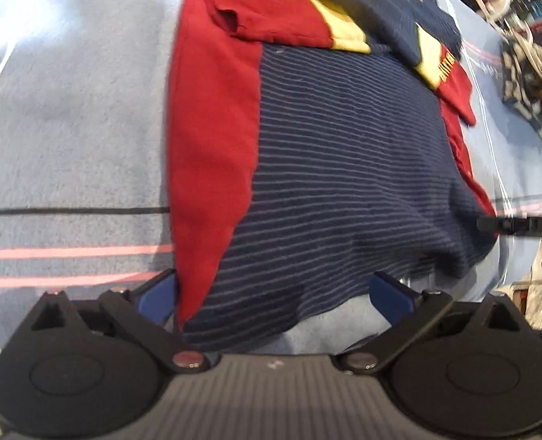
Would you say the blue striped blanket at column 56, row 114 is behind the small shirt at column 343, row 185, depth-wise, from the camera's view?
No

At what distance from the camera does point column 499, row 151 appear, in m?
0.417 m

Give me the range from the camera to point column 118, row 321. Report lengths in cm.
7.3 cm

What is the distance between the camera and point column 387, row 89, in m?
0.260 m

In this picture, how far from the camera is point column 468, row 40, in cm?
43.0 cm

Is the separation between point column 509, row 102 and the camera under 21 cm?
No

